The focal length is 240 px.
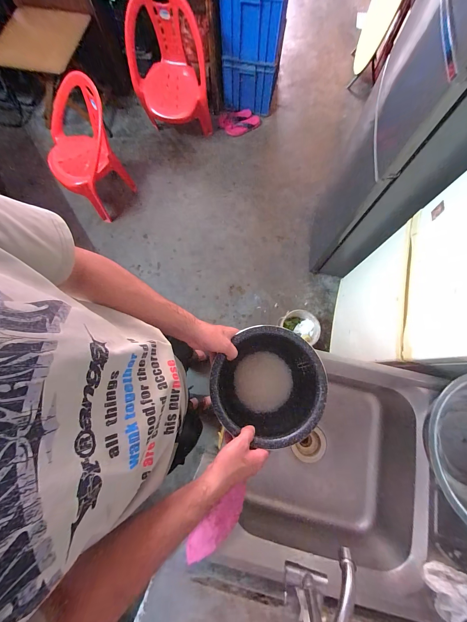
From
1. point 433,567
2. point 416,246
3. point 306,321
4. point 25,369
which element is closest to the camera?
point 25,369

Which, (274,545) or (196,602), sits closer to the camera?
(196,602)

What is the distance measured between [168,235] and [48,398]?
5.091 feet

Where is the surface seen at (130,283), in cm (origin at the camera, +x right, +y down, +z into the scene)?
(-17.7, -4.8, 41.9)

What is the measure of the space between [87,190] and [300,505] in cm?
183.2

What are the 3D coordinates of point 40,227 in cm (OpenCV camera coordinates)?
(-24.2, -10.5, 30.5)

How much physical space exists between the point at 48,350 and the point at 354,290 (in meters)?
1.297

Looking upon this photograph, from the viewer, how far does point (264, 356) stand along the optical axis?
2.007ft

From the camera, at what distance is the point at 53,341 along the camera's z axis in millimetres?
214

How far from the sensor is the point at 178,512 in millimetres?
349

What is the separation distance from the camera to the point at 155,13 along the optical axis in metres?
1.342

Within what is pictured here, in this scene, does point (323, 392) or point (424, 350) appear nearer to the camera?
point (323, 392)

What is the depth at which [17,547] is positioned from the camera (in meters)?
0.162

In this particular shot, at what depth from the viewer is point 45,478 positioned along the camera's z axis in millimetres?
186

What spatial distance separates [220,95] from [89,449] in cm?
254.1

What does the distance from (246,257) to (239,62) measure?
1.291 meters

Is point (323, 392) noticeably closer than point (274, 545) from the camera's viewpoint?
Yes

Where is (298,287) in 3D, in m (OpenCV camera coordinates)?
(0.416, -0.148, 1.552)

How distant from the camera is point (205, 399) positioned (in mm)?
1348

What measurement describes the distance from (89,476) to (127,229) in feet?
5.630

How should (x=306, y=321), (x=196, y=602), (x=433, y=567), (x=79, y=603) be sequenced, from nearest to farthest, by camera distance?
(x=79, y=603)
(x=196, y=602)
(x=433, y=567)
(x=306, y=321)

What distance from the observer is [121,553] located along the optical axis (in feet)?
1.031

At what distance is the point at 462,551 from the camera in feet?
1.783
